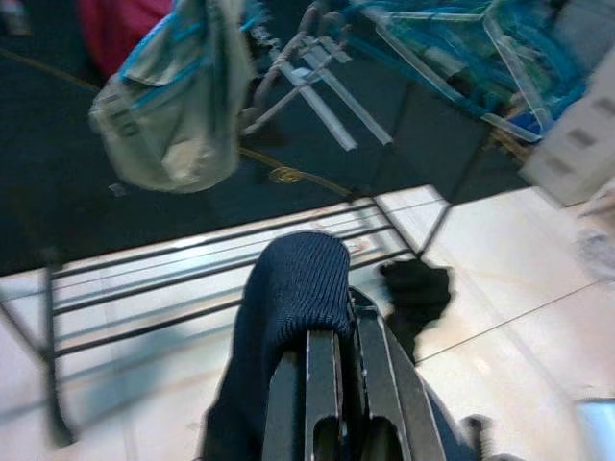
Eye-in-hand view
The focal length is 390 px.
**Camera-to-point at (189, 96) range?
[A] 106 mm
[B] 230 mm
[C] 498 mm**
[C] 498 mm

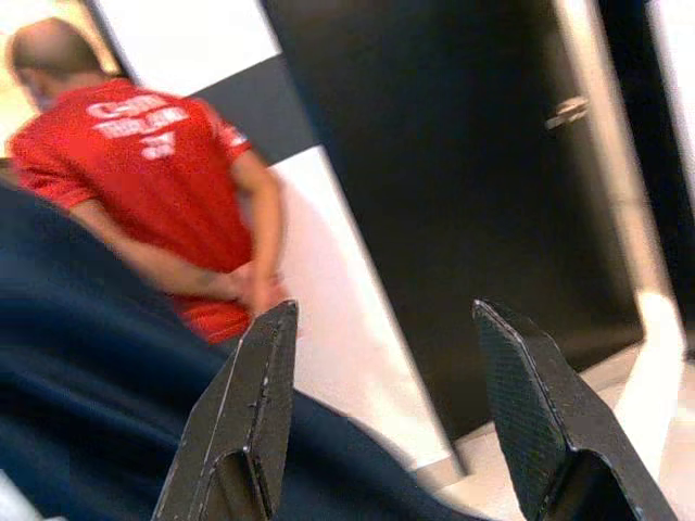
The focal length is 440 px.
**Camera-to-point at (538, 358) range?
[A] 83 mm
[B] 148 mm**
[A] 83 mm

